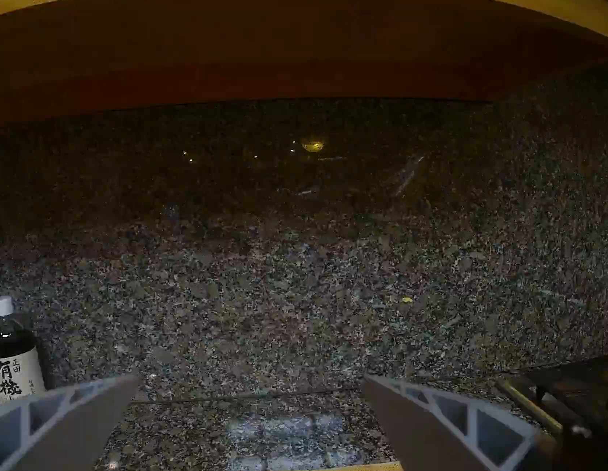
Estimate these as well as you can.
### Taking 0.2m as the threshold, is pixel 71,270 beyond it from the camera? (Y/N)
Y

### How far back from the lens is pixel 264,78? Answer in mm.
456mm

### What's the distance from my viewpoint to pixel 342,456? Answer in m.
0.405m

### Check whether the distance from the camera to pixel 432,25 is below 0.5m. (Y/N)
Y

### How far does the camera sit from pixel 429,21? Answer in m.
0.311m

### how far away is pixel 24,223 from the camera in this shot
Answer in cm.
45.1cm

